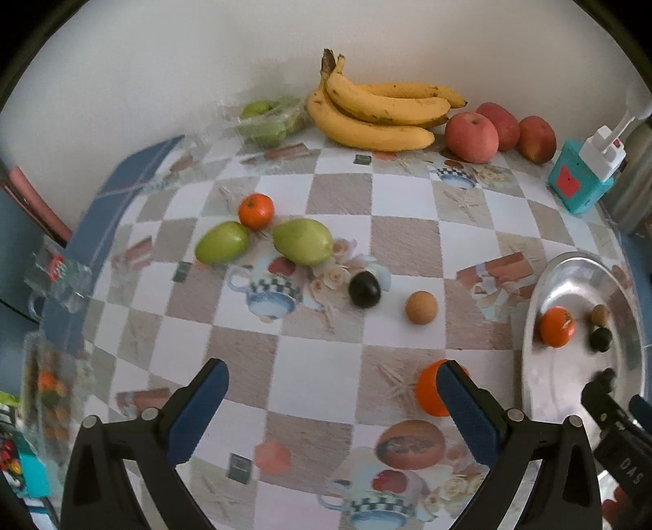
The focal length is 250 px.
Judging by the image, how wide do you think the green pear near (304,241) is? 0.050 m.
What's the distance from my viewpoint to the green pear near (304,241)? 0.198 m.
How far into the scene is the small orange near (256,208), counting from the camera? 0.227 m.
